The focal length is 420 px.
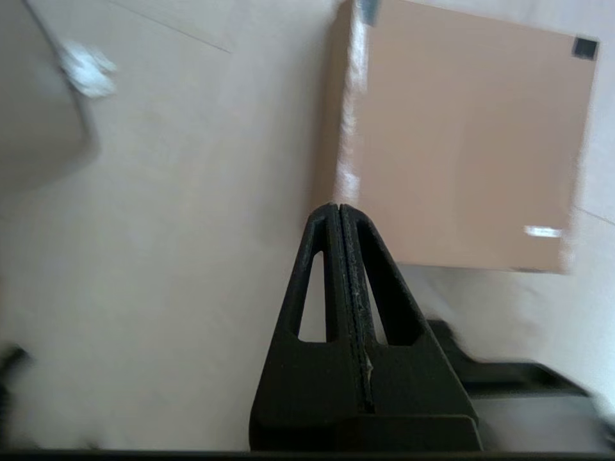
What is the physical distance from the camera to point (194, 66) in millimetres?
583

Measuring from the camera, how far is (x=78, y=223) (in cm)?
58.9

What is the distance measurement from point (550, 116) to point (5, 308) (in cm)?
78.8

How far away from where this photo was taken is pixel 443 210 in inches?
20.10

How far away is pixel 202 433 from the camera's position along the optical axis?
67.5 centimetres

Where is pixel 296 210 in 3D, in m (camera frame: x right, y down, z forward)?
(-0.018, -0.030, 0.643)

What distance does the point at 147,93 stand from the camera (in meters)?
0.578

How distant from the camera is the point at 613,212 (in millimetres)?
710

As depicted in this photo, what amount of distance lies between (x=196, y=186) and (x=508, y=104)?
431 mm

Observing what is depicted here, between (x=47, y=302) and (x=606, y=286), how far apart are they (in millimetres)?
935

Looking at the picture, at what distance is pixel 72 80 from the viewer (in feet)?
1.819

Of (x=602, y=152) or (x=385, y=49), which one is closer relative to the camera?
(x=385, y=49)

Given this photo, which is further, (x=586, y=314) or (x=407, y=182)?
(x=586, y=314)

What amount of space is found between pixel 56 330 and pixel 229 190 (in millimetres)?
333

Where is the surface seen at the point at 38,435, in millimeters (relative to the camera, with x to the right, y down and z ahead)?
(-421, 320, 631)

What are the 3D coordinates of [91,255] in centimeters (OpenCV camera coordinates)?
(-31.5, 3.6, 59.9)

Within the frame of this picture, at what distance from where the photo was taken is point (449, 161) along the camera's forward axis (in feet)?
1.657

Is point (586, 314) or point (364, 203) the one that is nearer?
point (364, 203)

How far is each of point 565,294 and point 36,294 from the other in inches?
34.39

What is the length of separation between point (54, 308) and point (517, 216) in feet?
2.162

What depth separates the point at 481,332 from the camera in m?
0.749
